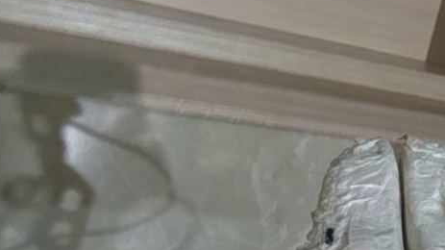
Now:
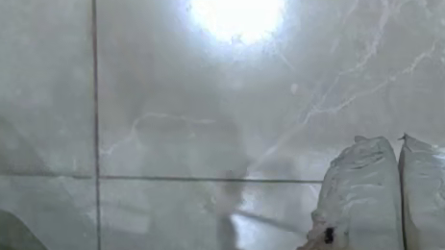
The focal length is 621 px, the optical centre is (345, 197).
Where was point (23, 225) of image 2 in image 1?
out of view
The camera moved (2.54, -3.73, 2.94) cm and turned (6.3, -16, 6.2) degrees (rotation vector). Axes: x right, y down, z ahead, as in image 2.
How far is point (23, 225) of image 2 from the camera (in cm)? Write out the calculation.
Same point in image 1: out of view, so can't triangulate
Depth ≈ 71.3 cm
